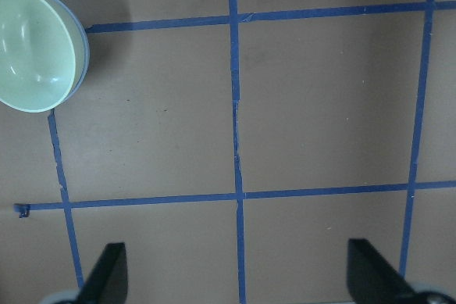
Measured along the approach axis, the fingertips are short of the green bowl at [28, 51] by 11.8 inches.
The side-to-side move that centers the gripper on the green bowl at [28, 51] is 9.2 inches to the left.
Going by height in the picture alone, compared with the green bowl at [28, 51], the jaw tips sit lower.
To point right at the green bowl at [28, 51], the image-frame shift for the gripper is up.
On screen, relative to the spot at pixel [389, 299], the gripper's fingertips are higher.
